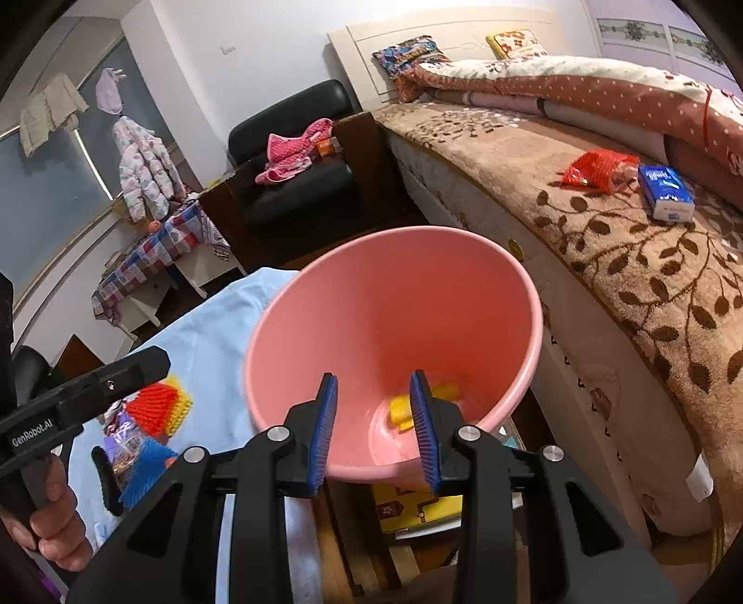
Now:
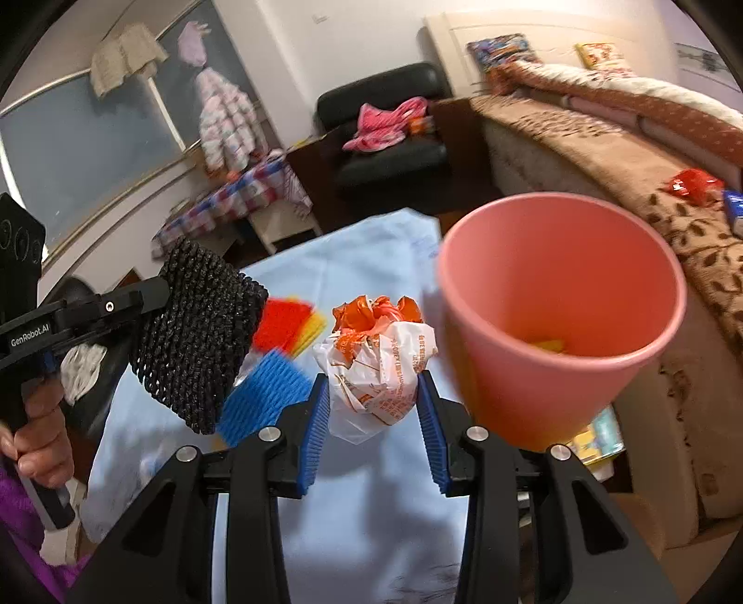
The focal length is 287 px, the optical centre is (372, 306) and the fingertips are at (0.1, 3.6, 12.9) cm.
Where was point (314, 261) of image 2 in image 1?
[189, 334]
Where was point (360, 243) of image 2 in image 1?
[221, 312]
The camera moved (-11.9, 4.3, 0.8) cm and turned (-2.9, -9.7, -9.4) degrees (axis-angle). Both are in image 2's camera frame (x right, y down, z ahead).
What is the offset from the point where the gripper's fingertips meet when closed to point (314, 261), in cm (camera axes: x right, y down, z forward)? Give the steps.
In image 1: (189, 334)
Lens distortion: too large to triangulate
Depth by eye: about 36.7 cm
Right of the camera: about -7.6 cm
Down from the camera: about -5.9 cm
Offset = (right, down, depth) - fingertips = (-7.6, -5.9, 36.7) - (0.1, 3.6, 12.9) = (-7.7, -9.5, 23.8) cm
Between the fingers? no
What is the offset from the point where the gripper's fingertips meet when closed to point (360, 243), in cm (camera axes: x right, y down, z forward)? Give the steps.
In image 1: (221, 312)
Lens distortion: too large to triangulate
Depth by eye: about 35.5 cm
Right of the camera = (x - centre x) * depth / focal length = (360 - 372) * 35.5 / 287 = -1.5 cm
Down from the camera = (y - centre y) * depth / focal length = (243 - 306) * 35.5 / 287 = -7.8 cm
Offset = (right, down, depth) - fingertips = (-1.5, -7.8, 35.5) - (0.1, 3.6, 12.9) = (-1.6, -11.4, 22.6) cm
Between the fingers? no
